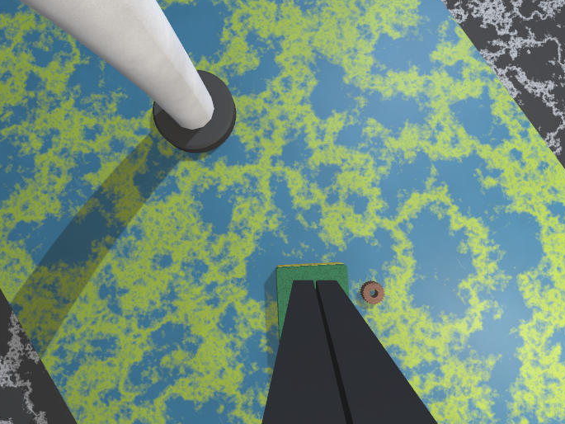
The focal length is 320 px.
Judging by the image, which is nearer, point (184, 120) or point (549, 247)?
point (184, 120)

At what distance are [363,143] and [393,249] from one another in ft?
0.406

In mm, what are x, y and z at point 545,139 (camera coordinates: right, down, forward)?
(992, -273, 1237)

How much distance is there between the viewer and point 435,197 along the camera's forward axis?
0.365 metres

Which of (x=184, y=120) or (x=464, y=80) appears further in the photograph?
(x=464, y=80)

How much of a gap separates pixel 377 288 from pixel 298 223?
0.357 ft

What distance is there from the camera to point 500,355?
35.3 centimetres

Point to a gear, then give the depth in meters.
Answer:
(377, 293), 0.348 meters

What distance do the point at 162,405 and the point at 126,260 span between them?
0.530ft

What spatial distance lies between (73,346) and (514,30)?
5.512 ft

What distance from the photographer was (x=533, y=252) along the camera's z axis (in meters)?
0.360

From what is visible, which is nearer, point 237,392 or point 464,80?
point 237,392

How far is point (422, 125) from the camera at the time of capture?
370mm

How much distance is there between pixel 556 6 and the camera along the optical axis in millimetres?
1274

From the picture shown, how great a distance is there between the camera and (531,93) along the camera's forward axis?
125.0 centimetres

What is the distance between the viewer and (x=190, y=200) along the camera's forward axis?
0.365 metres

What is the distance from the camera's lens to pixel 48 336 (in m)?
0.355

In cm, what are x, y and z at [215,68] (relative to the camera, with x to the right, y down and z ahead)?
(-7.8, -16.7, 37.6)
